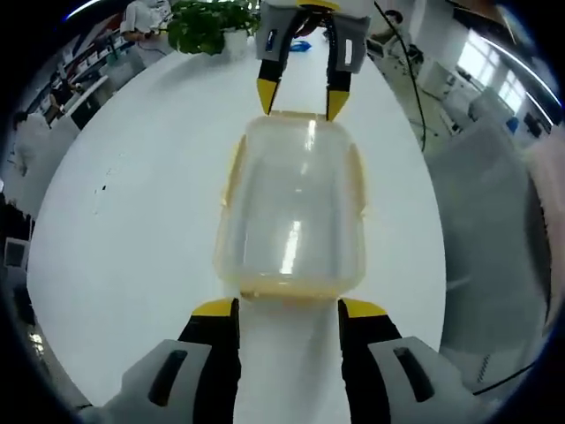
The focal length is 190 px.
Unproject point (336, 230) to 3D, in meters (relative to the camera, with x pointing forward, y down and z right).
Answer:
(0.206, 0.020, 0.055)

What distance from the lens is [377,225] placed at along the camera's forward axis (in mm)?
210

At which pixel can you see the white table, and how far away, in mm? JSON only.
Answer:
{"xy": [132, 203], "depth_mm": 211}

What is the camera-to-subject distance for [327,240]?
0.658 feet

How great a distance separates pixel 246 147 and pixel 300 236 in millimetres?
149

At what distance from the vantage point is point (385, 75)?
2166mm

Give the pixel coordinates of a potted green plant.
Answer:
[207, 26]

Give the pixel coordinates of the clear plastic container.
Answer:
(291, 212)

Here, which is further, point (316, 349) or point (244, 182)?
point (244, 182)

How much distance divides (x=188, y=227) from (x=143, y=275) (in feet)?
0.291

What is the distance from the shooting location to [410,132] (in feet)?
0.996

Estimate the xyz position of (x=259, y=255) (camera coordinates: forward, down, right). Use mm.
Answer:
(190, 45, -29)

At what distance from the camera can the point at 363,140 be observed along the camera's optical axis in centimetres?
27.6

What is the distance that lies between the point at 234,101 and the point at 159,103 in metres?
0.235

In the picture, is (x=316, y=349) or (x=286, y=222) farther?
(x=286, y=222)

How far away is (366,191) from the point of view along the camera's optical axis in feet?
0.759

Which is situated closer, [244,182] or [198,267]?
[198,267]

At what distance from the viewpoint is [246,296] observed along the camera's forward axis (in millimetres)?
171

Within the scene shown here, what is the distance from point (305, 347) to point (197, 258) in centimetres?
14.7

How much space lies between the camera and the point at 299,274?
0.602ft
